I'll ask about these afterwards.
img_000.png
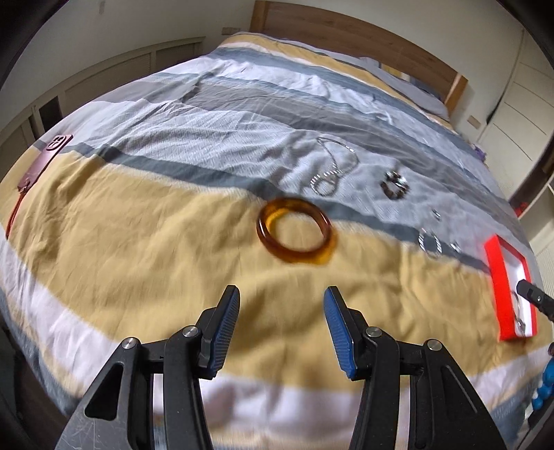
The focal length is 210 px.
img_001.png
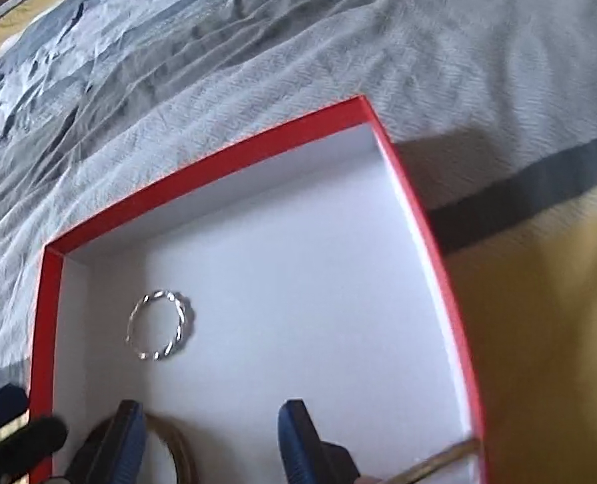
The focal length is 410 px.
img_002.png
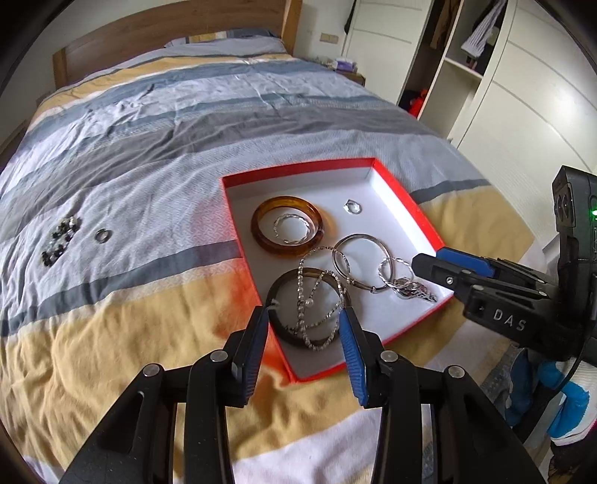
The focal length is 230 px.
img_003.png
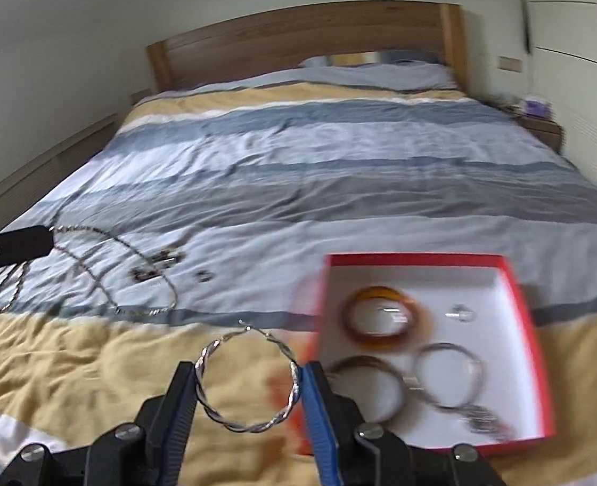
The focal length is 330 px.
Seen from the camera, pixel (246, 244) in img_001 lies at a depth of 21.2 cm.
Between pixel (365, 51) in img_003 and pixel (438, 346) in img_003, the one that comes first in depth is pixel (438, 346) in img_003.
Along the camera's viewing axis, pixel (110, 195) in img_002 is 23.1 cm out.
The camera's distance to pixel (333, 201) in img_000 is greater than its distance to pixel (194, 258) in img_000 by 7.8 cm.
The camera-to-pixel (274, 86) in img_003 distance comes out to 142.2 cm.
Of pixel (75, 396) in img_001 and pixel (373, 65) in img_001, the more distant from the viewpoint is pixel (373, 65) in img_001.
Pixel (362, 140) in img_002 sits 38.6 cm from the camera.
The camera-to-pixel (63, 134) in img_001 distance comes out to 38.4 cm.
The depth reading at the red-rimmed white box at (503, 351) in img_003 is 26.6 cm.
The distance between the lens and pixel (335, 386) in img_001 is 16.5 cm.
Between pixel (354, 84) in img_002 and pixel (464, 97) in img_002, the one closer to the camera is pixel (354, 84) in img_002.
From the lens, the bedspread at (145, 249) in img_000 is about 16.6 cm away.
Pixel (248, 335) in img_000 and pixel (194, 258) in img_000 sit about 7.7 cm from each other.
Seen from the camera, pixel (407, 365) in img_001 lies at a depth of 15.9 cm.
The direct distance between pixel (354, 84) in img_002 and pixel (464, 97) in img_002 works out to 119.5 cm.
